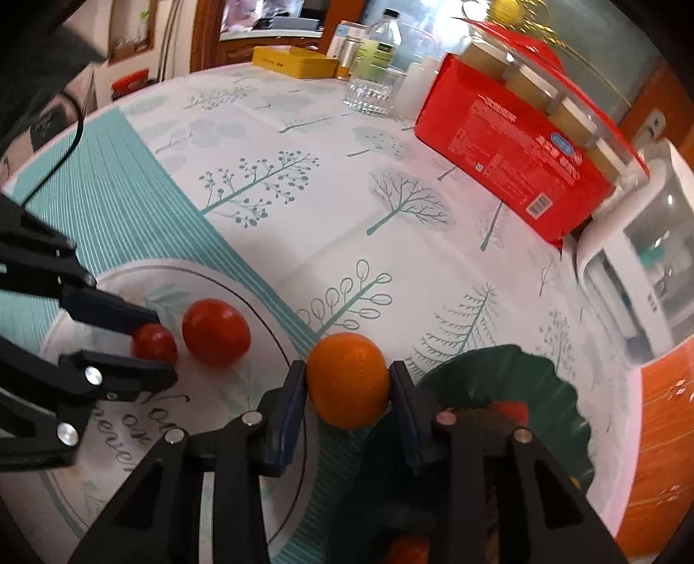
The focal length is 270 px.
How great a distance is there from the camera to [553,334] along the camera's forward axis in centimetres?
21.5

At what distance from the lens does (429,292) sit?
191 mm

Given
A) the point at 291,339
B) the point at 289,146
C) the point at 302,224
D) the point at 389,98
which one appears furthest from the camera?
the point at 389,98

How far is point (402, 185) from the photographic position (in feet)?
0.82

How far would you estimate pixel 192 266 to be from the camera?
0.490 ft

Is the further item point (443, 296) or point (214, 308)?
point (443, 296)

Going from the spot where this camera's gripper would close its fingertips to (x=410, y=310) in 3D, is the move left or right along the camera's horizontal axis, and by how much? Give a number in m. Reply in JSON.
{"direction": "right", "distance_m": 0.041}

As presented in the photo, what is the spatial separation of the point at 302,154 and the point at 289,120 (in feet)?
0.29

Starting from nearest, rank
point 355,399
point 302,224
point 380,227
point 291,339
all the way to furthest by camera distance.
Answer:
point 355,399 < point 291,339 < point 302,224 < point 380,227

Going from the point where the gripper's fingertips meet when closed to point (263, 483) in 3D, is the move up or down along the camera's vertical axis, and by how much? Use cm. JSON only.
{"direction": "down", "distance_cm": 5.7}

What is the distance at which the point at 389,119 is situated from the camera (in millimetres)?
348

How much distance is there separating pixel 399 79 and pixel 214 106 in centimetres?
26.8

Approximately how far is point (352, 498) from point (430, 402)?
0.06 m

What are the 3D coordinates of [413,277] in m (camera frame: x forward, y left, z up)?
(0.194, -0.049, 0.016)

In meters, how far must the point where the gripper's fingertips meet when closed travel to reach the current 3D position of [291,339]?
0.04

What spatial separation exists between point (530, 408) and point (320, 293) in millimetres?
177

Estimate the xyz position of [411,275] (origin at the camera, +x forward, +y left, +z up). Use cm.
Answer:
(19.4, -4.7, 1.7)

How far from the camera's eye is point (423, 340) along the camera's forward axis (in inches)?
6.69

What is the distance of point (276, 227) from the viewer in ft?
0.59

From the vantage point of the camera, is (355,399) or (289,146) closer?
(355,399)

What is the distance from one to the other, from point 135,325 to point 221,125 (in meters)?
0.25

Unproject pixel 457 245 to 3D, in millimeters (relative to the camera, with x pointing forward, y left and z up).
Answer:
(229, -102, 49)

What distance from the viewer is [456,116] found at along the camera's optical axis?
26.5 centimetres

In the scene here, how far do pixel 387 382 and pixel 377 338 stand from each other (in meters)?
0.05

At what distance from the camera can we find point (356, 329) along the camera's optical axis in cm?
16.0

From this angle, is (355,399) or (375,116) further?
(375,116)

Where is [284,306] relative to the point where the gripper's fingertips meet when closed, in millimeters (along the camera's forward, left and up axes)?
(26, 39, 31)
